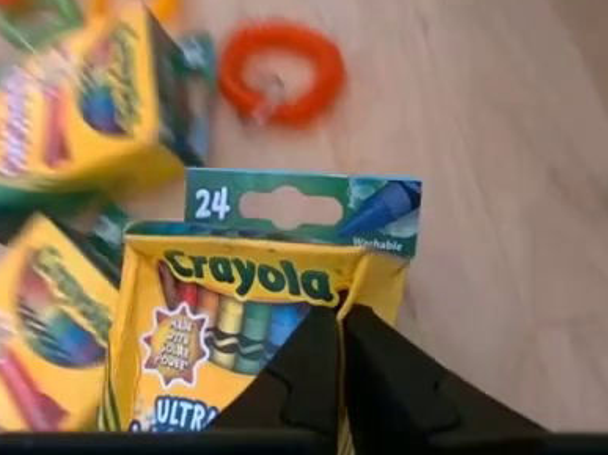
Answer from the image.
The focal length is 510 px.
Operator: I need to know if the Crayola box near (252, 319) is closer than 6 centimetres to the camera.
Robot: No
